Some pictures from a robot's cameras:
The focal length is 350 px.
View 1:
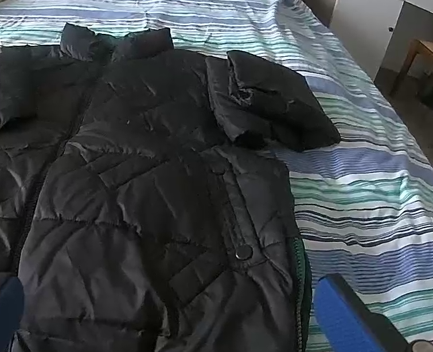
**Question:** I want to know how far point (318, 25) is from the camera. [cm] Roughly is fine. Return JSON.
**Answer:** {"estimate_cm": 109}

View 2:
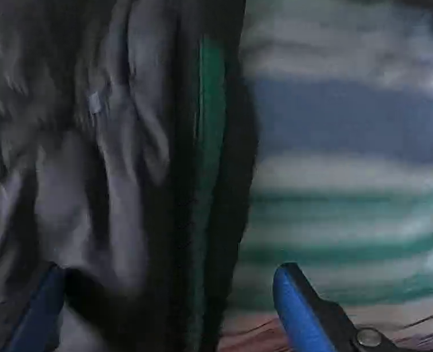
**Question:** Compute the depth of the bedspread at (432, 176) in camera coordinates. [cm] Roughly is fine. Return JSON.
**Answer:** {"estimate_cm": 14}

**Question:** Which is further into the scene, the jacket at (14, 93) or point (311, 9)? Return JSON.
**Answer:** {"estimate": "point (311, 9)"}

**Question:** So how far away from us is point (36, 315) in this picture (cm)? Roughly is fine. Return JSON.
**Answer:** {"estimate_cm": 8}

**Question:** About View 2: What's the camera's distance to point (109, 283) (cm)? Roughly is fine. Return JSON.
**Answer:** {"estimate_cm": 10}

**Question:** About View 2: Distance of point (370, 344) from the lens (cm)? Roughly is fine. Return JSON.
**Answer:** {"estimate_cm": 7}

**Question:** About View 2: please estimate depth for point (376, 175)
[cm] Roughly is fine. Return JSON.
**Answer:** {"estimate_cm": 14}

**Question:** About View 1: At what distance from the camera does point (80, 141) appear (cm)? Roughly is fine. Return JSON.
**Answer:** {"estimate_cm": 37}

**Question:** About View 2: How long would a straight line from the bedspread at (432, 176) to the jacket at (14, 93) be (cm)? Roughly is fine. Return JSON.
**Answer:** {"estimate_cm": 19}

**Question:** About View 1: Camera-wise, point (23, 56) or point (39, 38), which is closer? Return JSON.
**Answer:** {"estimate": "point (23, 56)"}

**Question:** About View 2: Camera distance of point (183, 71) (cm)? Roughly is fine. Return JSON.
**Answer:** {"estimate_cm": 12}

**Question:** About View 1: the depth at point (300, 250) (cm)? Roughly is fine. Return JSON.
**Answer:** {"estimate_cm": 29}

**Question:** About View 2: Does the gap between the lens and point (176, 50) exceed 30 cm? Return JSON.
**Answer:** {"estimate": false}

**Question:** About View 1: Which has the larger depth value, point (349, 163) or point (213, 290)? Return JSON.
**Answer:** {"estimate": "point (349, 163)"}

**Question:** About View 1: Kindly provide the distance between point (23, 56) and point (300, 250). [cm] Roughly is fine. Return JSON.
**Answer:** {"estimate_cm": 48}

